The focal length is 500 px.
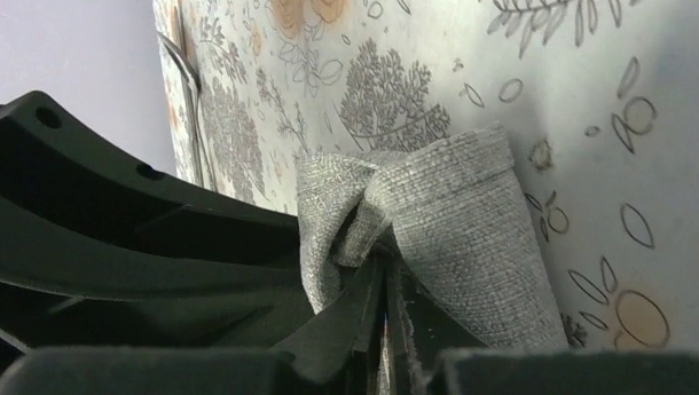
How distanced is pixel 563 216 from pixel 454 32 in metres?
0.051

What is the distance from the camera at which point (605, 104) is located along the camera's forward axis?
0.280ft

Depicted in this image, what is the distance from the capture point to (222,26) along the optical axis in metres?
0.303

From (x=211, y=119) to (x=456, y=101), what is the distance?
0.299 metres

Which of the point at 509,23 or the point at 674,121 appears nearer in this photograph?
the point at 674,121

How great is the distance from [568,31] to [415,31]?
5.1 centimetres

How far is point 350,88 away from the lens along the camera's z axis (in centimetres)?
17.3

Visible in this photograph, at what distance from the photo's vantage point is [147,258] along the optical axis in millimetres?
140

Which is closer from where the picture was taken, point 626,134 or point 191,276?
point 626,134

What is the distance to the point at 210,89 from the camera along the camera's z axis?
371 millimetres

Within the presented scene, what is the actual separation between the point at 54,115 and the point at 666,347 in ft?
0.571

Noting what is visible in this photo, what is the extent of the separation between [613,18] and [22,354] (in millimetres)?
161

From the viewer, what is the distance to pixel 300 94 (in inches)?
8.40

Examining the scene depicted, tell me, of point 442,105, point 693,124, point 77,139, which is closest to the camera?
point 693,124

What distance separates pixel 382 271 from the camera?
0.124m

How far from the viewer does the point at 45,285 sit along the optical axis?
12.0 cm

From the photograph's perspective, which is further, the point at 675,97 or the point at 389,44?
the point at 389,44

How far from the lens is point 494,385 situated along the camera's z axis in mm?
31

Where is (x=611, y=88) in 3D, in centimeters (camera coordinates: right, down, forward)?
(4.6, -1.9, 8.3)

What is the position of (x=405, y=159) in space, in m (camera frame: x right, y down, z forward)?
(0.012, -0.008, 0.108)

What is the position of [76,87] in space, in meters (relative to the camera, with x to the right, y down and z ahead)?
(-0.311, -0.126, 0.589)

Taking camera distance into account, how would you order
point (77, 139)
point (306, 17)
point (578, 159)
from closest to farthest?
point (578, 159) → point (77, 139) → point (306, 17)
